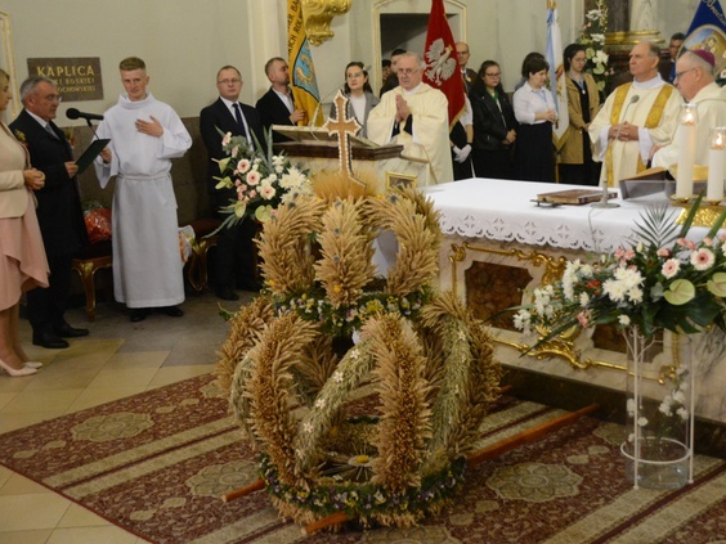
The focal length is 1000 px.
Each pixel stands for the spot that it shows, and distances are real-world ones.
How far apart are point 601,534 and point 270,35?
604cm

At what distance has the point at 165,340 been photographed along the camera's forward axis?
21.8ft

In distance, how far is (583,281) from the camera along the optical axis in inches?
146

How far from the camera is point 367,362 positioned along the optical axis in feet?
11.9

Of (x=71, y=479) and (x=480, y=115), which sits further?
(x=480, y=115)

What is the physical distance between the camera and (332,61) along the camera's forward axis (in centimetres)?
876

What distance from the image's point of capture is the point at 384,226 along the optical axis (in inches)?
151

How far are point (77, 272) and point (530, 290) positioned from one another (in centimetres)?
383

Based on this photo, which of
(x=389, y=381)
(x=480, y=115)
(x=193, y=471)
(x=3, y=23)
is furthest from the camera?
(x=480, y=115)

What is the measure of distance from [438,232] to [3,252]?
3008mm

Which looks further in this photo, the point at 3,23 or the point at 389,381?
the point at 3,23

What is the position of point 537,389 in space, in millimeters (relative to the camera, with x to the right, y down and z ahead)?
(881, 592, 5004)

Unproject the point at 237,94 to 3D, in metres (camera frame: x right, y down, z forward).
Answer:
(-0.95, -1.34, 7.58)

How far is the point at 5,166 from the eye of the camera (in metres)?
5.77

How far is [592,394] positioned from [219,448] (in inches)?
70.1

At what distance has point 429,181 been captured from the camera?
21.9ft

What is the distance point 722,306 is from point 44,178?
412cm

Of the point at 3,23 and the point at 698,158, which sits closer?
the point at 698,158

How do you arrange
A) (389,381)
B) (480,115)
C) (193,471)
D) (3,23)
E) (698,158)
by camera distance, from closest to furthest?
1. (389,381)
2. (193,471)
3. (698,158)
4. (3,23)
5. (480,115)

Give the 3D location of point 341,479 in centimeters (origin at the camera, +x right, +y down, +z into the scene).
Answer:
(-8, 79, 381)

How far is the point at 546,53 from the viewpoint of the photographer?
10001 millimetres

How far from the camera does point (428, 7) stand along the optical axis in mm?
9952

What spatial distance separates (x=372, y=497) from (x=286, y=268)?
0.91m
